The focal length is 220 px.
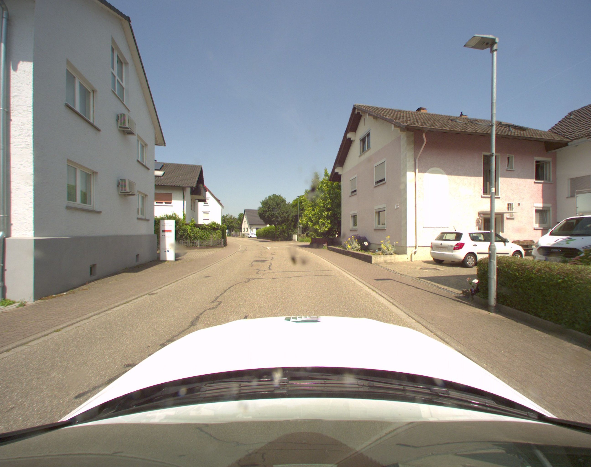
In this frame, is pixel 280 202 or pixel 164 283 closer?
pixel 164 283

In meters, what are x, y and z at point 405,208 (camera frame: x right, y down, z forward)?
(5.27, -1.15, 11.03)

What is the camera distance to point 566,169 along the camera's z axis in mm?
12382

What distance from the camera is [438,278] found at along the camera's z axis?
6.99 meters

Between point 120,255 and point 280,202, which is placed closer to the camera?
point 120,255

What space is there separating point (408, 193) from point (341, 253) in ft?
18.9

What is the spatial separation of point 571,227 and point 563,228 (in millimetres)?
161

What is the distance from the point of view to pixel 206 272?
9303 millimetres

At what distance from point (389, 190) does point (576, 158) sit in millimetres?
10119

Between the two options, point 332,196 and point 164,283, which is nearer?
point 164,283

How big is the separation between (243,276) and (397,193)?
8.80 meters

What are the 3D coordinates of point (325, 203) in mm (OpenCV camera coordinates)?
(2293, -2489, 19724)

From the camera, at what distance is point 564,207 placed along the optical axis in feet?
41.0

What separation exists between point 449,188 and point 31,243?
15.3 m

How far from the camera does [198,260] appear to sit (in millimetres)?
13028

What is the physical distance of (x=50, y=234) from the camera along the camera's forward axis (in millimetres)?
5505

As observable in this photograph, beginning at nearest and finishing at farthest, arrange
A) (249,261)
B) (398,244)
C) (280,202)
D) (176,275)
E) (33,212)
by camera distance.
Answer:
(33,212)
(176,275)
(398,244)
(249,261)
(280,202)

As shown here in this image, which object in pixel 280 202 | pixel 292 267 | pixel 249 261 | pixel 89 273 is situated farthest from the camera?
pixel 280 202

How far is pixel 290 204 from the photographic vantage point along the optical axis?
4008 cm

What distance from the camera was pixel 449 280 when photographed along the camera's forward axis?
6701mm

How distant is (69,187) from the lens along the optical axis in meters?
6.21

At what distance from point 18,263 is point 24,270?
8.3 inches

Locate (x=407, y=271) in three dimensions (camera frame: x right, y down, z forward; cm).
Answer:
(406, 147, 834)
